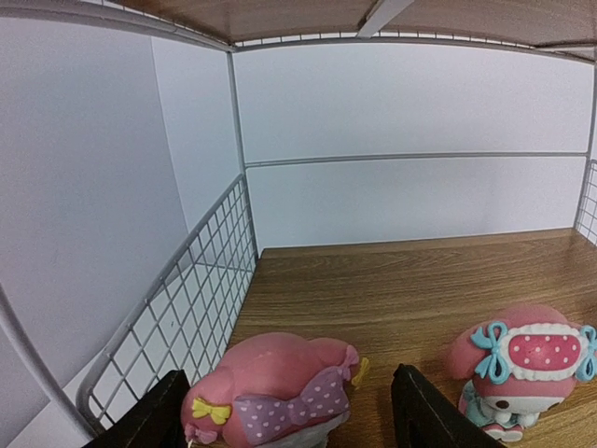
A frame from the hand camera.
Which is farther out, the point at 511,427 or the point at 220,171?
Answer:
The point at 220,171
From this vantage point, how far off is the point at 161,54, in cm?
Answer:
Approx. 57.2 cm
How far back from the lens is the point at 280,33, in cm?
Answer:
Approx. 17.7 cm
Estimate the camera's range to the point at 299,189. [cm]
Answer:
Approx. 60.2 cm
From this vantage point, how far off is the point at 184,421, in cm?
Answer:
Approx. 7.1 cm
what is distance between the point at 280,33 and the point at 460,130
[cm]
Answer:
Approx. 39.9 cm
